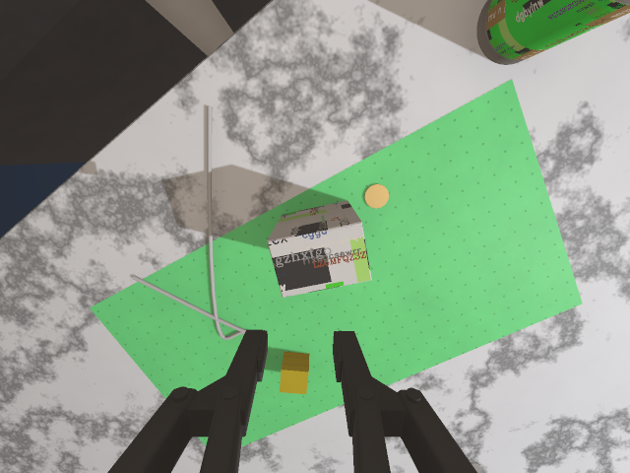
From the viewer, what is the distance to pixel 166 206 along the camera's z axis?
0.29m

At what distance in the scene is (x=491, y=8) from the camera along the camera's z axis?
22.7 centimetres

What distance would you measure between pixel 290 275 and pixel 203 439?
316 millimetres

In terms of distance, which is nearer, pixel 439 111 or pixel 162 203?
pixel 439 111

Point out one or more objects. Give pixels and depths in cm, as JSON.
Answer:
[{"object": "block", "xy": [294, 372], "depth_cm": 31.1}, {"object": "coin", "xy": [376, 196], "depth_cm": 28.6}, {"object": "box", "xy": [319, 249], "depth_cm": 20.5}]

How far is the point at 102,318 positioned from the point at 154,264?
0.311 feet

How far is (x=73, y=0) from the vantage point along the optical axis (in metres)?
0.50

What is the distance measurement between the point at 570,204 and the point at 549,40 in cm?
16.5

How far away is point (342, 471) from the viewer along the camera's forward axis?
1.286 ft

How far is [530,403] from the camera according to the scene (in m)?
0.36

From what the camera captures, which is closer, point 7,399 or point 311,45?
point 311,45

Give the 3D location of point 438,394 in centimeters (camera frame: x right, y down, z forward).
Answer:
(15.2, 19.5, 35.6)

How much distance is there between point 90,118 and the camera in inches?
32.14

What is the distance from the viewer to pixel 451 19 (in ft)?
0.81

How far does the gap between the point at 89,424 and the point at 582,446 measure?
641 millimetres

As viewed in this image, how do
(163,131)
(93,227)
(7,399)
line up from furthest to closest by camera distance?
1. (7,399)
2. (93,227)
3. (163,131)

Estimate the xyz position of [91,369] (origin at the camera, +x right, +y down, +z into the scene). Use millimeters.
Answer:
(-269, 159, 347)

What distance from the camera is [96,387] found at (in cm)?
35.5
